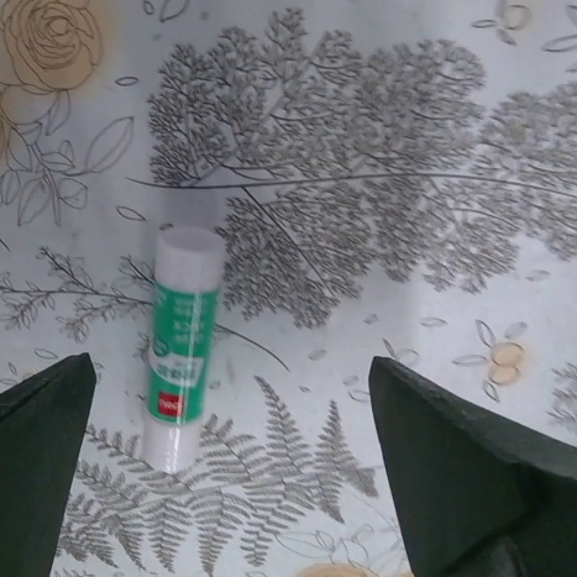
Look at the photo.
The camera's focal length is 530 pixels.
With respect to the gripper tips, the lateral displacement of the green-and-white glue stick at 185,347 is 0.013 m left.
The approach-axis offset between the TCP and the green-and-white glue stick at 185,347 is 0.009 m.
